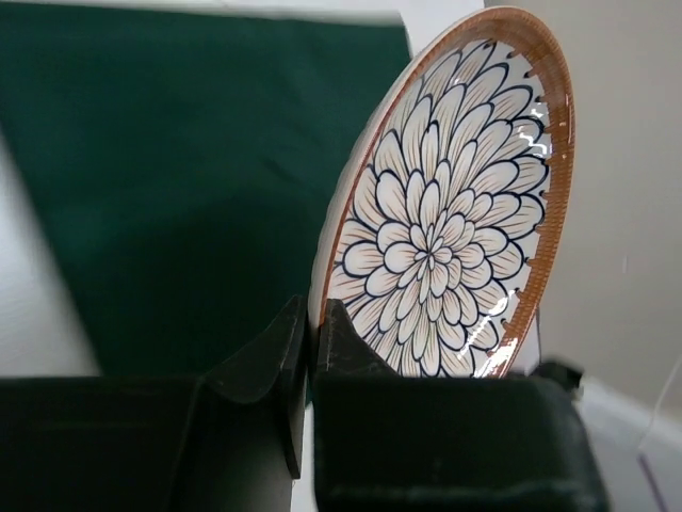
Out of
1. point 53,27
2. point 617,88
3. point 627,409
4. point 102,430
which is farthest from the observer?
point 617,88

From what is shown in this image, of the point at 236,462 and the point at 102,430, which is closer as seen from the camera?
the point at 102,430

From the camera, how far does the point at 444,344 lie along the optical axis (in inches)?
9.60

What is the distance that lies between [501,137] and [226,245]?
22.0 cm

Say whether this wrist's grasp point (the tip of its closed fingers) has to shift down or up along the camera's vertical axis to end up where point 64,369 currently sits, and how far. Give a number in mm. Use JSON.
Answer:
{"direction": "down", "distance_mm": 51}

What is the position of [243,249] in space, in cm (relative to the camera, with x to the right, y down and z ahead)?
(-7.5, -0.9, 35.1)

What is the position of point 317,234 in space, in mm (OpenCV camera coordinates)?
(-16, -26, 416)

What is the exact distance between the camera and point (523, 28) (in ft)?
0.533

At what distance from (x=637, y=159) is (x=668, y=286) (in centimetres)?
24.9

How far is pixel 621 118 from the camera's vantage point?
2.376 ft

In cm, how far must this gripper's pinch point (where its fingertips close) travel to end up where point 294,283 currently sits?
24.7

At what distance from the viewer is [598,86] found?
2.387 feet

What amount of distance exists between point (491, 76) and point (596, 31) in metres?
0.715

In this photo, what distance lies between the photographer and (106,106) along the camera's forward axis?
0.872 feet

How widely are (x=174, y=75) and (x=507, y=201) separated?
0.244 m

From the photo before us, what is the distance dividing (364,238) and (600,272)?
2.794 feet

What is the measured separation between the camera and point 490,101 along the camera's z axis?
187 mm

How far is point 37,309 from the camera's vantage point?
0.244 metres

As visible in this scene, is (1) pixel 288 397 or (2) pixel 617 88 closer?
(1) pixel 288 397

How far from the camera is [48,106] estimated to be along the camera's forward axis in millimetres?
243

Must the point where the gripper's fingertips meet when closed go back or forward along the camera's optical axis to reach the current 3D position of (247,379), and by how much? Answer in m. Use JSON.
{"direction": "back", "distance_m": 0.073}

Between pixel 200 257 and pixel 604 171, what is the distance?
2.532ft

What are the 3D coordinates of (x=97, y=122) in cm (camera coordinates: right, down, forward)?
(-15.0, -8.8, 26.3)

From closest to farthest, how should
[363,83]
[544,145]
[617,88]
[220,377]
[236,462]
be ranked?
[236,462]
[220,377]
[544,145]
[363,83]
[617,88]

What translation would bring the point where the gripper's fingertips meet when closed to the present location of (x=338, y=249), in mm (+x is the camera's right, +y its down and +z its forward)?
(7, -21, 18)

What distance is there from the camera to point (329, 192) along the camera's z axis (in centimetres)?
43.0

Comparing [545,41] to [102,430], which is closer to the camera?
[102,430]
